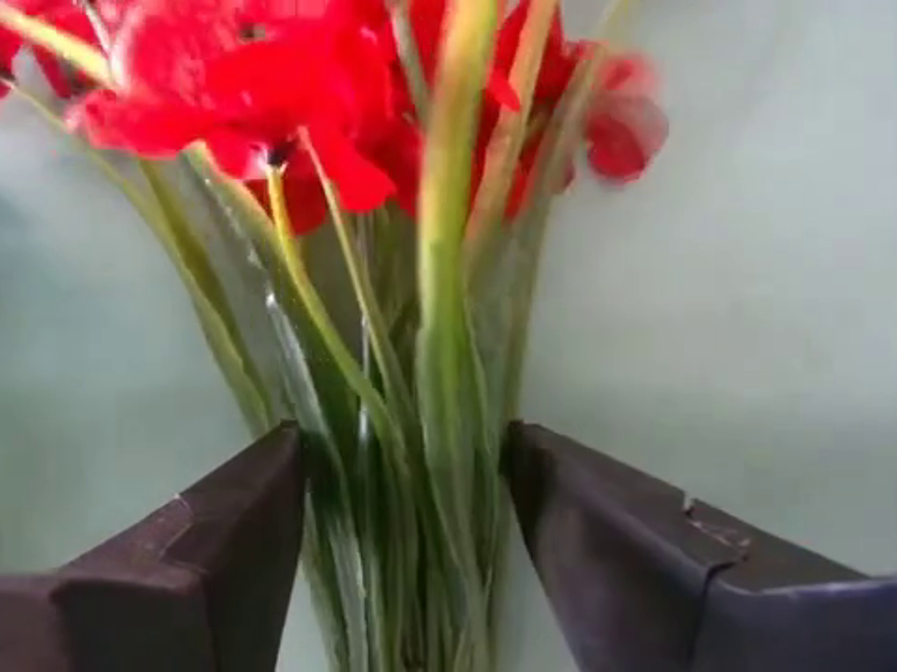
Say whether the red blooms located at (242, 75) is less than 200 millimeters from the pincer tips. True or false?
true
